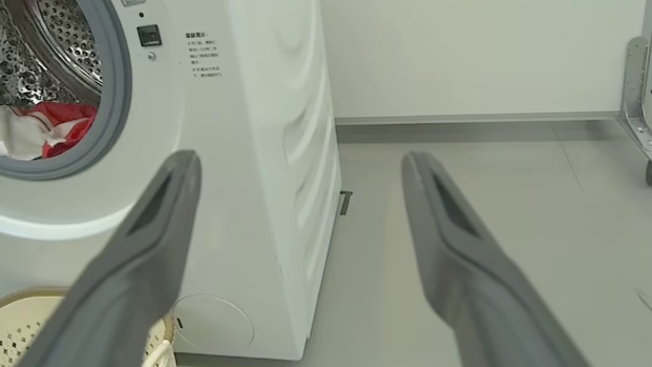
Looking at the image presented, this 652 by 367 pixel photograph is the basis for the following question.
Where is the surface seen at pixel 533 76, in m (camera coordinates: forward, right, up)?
(1.093, 0.421, 0.222)

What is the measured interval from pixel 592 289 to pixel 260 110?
58.5 centimetres

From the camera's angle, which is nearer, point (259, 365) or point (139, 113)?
point (139, 113)

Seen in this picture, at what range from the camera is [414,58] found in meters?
1.10

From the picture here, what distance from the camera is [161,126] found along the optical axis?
550 millimetres

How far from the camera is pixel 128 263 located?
83mm

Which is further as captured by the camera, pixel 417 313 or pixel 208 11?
pixel 417 313

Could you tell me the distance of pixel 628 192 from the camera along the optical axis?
1.01m

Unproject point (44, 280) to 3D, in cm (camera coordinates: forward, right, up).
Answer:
(68.2, -38.1, -13.0)

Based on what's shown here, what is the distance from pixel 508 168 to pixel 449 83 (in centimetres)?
21.6

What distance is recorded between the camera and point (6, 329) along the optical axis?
665 mm

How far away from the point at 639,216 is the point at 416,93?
1.551ft

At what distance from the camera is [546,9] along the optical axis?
3.332 ft

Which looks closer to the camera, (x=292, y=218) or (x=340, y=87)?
(x=292, y=218)

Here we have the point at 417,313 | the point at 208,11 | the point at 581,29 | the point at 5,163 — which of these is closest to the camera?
the point at 208,11

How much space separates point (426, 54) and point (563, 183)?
370 mm

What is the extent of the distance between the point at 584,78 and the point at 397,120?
14.98 inches

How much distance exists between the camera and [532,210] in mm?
992

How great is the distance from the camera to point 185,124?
1.731ft

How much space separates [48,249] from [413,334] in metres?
0.51

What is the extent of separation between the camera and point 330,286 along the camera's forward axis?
0.86 meters

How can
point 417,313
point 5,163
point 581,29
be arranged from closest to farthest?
point 5,163 < point 417,313 < point 581,29

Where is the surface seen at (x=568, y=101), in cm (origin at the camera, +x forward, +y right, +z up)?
(111.8, 49.9, 17.4)
